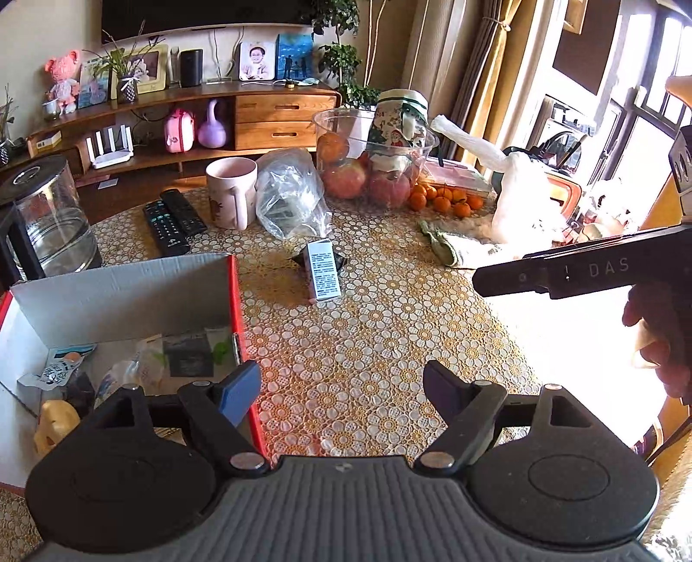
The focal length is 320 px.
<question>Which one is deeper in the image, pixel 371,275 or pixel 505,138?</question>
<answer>Probably pixel 505,138.</answer>
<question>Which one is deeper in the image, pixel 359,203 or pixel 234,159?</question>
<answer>Probably pixel 359,203.</answer>
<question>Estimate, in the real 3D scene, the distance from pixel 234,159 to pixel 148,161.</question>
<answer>Around 1.26 m.</answer>
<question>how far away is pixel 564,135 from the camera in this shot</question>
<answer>Roughly 1.54 m.</answer>
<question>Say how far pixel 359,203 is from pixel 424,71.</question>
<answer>roughly 1.32 m</answer>
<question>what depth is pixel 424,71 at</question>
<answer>Maybe 1.39 m.</answer>
